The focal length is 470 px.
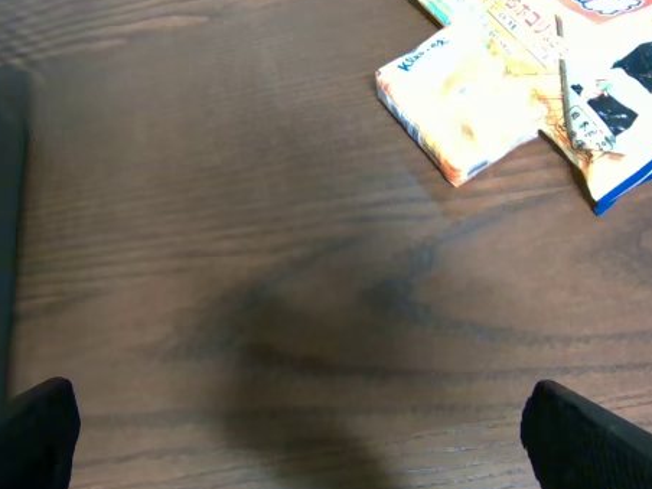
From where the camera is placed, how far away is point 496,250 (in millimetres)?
234

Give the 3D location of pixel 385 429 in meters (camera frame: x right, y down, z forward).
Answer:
(0.026, 0.082, 0.211)

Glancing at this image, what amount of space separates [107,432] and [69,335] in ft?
0.183

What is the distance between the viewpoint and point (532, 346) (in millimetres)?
217

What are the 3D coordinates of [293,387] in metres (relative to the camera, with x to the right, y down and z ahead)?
(-0.016, 0.067, 0.221)

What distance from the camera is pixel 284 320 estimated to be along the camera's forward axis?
233 mm

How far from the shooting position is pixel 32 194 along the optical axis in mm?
275

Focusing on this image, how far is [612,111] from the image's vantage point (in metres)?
0.221

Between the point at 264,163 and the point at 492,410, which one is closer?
the point at 492,410

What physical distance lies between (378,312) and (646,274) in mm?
124

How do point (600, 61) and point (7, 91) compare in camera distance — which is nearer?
point (600, 61)

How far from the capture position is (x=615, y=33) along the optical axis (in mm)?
227

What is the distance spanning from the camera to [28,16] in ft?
1.087

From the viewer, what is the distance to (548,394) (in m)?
0.088

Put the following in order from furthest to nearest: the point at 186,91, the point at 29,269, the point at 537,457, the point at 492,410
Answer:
the point at 186,91
the point at 29,269
the point at 492,410
the point at 537,457

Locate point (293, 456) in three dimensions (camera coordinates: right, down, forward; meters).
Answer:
(-0.015, 0.096, 0.211)

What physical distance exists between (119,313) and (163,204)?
0.066 meters

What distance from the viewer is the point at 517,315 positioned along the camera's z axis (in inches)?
8.77

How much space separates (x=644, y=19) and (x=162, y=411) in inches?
11.70

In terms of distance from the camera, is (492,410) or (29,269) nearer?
(492,410)

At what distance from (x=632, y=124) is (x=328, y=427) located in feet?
0.642

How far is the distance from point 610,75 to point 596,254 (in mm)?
83

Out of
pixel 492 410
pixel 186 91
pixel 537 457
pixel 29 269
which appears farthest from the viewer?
pixel 186 91
